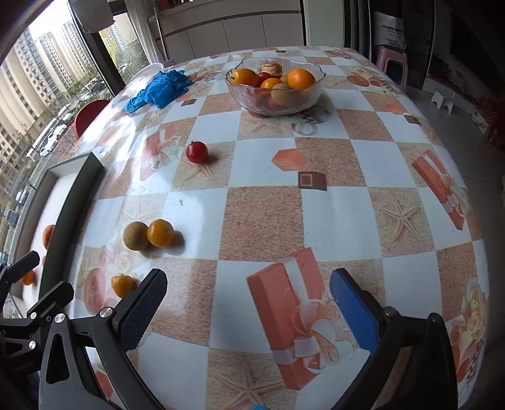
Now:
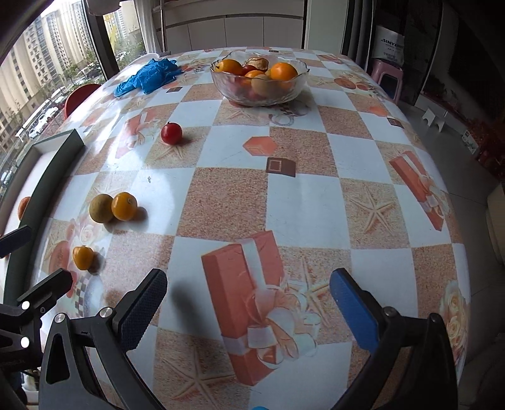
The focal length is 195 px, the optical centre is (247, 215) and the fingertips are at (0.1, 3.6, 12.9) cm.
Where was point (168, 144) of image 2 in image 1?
[195, 163]
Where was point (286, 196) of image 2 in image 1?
[320, 211]
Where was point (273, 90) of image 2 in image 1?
[293, 99]
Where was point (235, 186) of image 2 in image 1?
[271, 205]
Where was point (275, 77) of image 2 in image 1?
[294, 85]
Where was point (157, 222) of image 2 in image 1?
[197, 247]
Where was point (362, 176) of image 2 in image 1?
[388, 183]
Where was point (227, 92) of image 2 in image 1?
[247, 103]
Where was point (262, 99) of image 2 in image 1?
[283, 108]
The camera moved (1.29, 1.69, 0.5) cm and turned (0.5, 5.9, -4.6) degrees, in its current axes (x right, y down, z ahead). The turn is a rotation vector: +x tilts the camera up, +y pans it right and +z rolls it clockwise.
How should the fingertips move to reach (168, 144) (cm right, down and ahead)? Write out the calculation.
Match in image 1: (195, 163)
Lens distortion: too large to triangulate
Depth ≈ 18.5 cm
Right of the camera ≈ -8.5 cm
Down from the camera ≈ -7.6 cm
From the fingertips = (right, down, depth) - fingertips = (-8.5, -7.6, 18.5) - (0.1, 3.6, 12.9) = (-8.6, -11.2, 5.6) cm
Between the fingers? no
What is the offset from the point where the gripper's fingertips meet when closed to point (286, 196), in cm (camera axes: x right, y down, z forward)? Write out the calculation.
Match in image 1: (320, 211)
Lens distortion: small
With the camera's turn undone = (320, 211) rotated by (-0.5, -5.9, 4.6) degrees = (298, 218)
Shift in y = 218 - 196 = 22 px
Pixels from centre = 218 - 215 = 3 px
Depth = (focal length × move down - pixels from centre × move ahead) / shift = (195 × 1.69 - 3 × 0.5) / 22 = (329.55 - 1.5) / 22 = 328.05 / 22 = 14.9 cm
Right of the camera = (x - centre x) × depth / focal length = (286 - 247) × 14.9 / 195 = 3.0 cm
Down from the camera = (y - centre y) × depth / focal length = (196 - 215) × 14.9 / 195 = -1.5 cm
From the fingertips = (right, down, depth) - fingertips = (3.0, -1.5, 14.9) - (0.1, 3.6, 12.9) = (2.9, -5.1, 2.0) cm
Between the fingers? no
